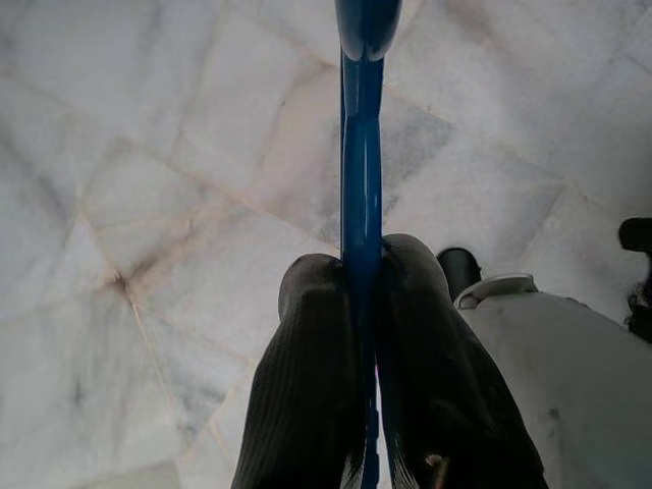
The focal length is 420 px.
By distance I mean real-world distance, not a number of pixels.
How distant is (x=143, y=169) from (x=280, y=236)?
25.8 centimetres

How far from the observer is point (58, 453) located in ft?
2.384

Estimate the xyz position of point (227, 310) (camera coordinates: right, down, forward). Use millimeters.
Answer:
(-172, 110, 682)

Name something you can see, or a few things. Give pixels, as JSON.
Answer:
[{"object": "blue hanger", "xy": [362, 153]}]

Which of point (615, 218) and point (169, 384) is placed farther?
point (169, 384)

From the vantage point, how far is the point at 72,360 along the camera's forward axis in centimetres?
71.8

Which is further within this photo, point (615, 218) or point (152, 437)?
point (152, 437)

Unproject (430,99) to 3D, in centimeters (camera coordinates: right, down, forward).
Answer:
(14.9, -22.0, 63.1)

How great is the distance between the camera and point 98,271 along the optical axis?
705 mm

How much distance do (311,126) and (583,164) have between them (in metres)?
0.411

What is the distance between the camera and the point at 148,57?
26.74 inches

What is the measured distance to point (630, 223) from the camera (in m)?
0.584

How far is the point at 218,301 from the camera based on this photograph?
685 mm

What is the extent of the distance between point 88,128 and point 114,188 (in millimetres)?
113

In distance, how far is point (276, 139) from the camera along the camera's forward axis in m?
0.658

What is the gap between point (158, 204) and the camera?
685mm

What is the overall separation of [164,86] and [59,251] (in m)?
0.337

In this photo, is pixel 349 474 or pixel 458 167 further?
pixel 458 167
